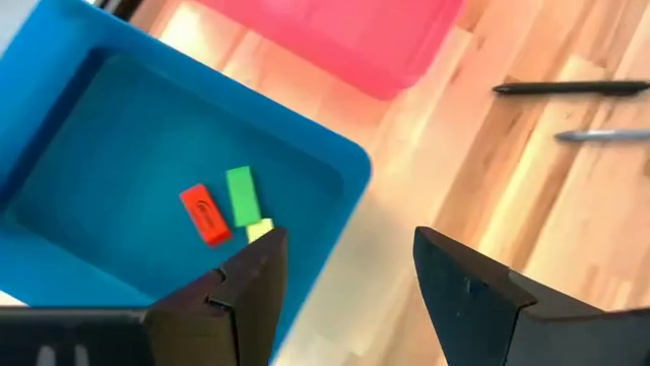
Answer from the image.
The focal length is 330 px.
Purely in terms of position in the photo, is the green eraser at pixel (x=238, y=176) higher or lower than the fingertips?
In the photo, the green eraser at pixel (x=238, y=176) appears higher than the fingertips.
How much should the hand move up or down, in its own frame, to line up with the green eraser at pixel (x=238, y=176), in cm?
You'd move 3.0 centimetres down.
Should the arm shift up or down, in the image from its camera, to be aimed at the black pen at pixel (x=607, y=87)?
Up, toward the black pen at pixel (x=607, y=87).
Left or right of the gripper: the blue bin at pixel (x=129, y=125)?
The answer is left.
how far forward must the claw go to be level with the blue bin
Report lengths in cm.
18.3 centimetres forward.
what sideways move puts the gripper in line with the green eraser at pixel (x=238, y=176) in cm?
8.4 centimetres to the left or so.
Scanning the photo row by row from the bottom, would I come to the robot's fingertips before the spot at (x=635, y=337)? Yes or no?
No.
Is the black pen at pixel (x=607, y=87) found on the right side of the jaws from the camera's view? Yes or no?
yes
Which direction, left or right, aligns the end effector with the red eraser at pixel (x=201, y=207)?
The answer is left.
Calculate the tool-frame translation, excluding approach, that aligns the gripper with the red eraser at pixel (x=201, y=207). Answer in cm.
Go 11.2 centimetres to the left and 5.2 centimetres down.
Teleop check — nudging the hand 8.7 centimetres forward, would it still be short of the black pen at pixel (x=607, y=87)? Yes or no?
yes
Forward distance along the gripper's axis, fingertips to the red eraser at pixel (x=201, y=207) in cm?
Around 14.7 centimetres to go.
